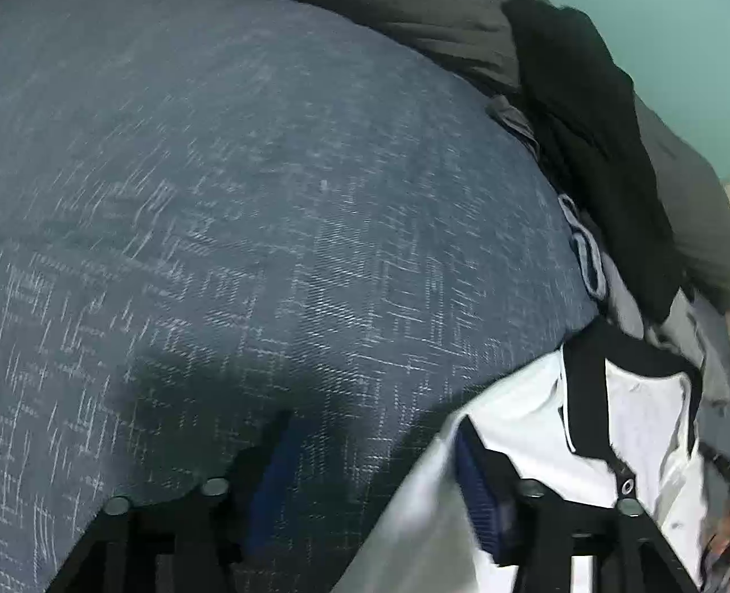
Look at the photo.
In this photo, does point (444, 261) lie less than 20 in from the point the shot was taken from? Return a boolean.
true
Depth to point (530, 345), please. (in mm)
It's about 183 mm away.
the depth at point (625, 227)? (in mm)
Point (625, 227) sits about 282 mm away.
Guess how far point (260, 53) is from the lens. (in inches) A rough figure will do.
Estimated at 9 in.
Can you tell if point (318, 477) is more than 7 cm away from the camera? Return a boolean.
true
